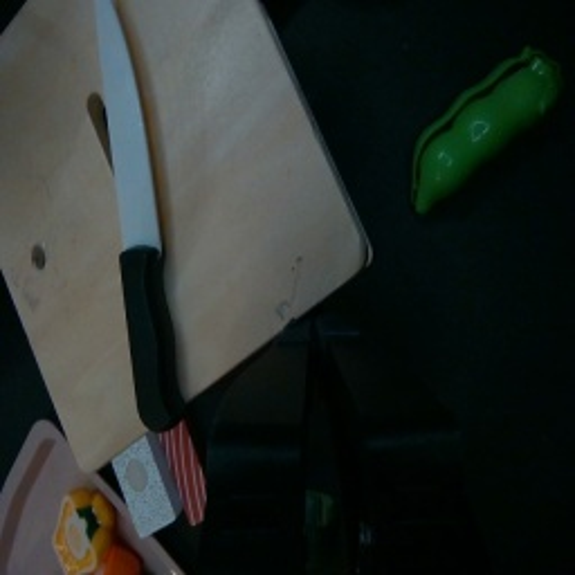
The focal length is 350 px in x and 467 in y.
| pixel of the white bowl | can't see any white bowl |
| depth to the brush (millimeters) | brush not visible |
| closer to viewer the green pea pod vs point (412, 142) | green pea pod |
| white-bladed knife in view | 1 |
